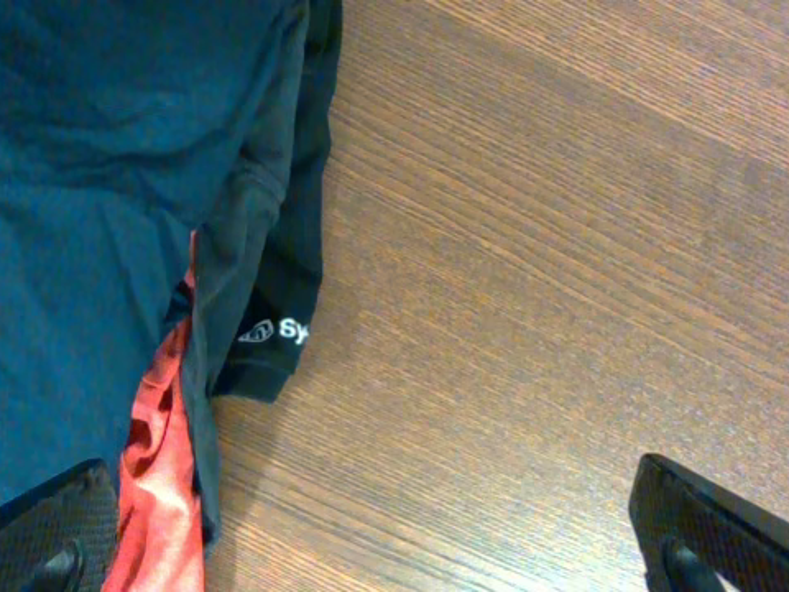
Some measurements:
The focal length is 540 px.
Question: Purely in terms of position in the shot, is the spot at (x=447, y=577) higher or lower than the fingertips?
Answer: lower

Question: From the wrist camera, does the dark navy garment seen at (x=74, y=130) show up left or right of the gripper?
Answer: left

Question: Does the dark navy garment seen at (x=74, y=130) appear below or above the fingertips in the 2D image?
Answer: above

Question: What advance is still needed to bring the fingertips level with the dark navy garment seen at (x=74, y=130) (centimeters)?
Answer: 14.6 centimeters

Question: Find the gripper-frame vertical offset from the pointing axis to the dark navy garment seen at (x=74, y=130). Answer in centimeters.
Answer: up by 3.9 centimeters

